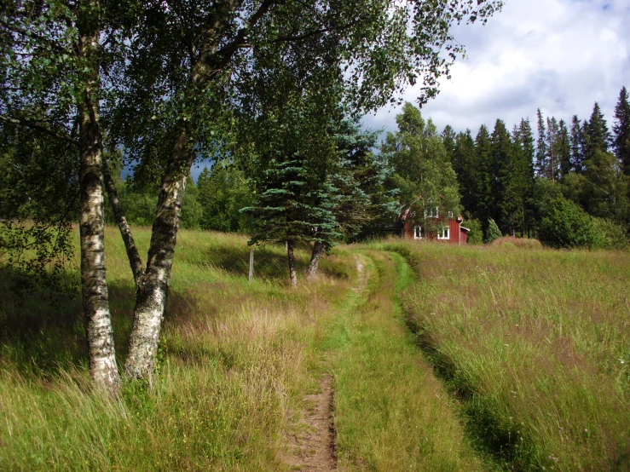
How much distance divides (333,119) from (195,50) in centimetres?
289

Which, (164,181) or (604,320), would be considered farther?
(604,320)

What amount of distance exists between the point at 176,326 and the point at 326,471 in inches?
188

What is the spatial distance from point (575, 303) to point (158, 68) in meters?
9.73

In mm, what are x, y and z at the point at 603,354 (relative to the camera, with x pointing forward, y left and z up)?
(5832, -4540, -1855)

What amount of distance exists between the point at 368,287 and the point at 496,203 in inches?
2323

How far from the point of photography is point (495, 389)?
4.98 meters

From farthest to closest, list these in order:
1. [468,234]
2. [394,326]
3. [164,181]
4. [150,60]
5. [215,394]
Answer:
[468,234] > [394,326] > [150,60] > [164,181] > [215,394]

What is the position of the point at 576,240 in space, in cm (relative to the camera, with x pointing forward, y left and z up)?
(2980, -2100, -38)

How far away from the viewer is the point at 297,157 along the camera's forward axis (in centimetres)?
1280

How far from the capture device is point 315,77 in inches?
269

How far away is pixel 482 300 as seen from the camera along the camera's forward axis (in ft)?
30.0

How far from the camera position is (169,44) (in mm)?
5941

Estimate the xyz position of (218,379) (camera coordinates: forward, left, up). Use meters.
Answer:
(4.66, 1.21, -1.80)

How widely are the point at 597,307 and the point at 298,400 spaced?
22.4 feet

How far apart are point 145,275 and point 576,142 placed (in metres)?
91.6

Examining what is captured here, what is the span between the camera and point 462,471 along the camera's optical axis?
3.56 meters

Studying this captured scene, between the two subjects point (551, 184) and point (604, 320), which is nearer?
point (604, 320)

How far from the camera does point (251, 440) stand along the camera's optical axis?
371 cm

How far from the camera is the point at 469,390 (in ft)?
17.8

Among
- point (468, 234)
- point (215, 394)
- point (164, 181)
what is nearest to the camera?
point (215, 394)

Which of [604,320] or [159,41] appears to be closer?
[159,41]

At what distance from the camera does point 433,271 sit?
14.2 metres
